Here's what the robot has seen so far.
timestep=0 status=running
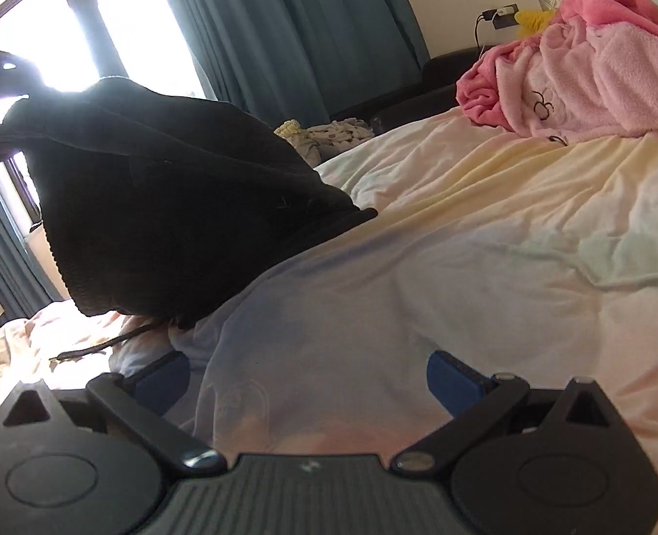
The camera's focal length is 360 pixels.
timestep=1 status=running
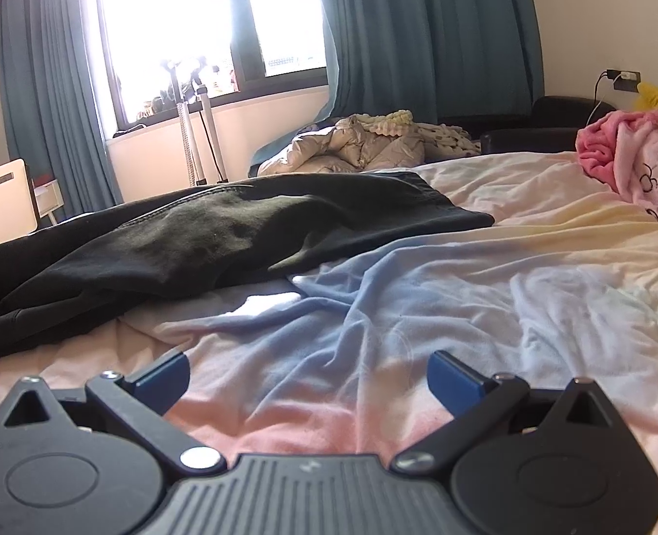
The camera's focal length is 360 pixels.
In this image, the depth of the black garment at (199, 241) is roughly 36.7 centimetres.
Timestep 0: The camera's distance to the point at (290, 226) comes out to 43.9 centimetres.
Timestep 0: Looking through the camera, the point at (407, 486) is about 5.0 centimetres away.
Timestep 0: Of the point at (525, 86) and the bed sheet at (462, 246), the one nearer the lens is the bed sheet at (462, 246).
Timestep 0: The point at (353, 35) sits 158.8 centimetres from the camera.
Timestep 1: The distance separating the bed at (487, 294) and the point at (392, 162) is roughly 98.2 centimetres.
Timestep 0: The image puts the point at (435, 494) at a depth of 4.8 centimetres.
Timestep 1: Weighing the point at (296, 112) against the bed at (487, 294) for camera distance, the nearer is the bed at (487, 294).
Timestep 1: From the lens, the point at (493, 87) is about 160.6 centimetres away.
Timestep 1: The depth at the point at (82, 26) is 129.7 centimetres.
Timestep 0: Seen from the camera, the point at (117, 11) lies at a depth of 134.3 centimetres.
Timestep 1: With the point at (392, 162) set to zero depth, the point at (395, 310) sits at -92.5 centimetres.
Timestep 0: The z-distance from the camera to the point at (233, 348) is 26.9 centimetres.
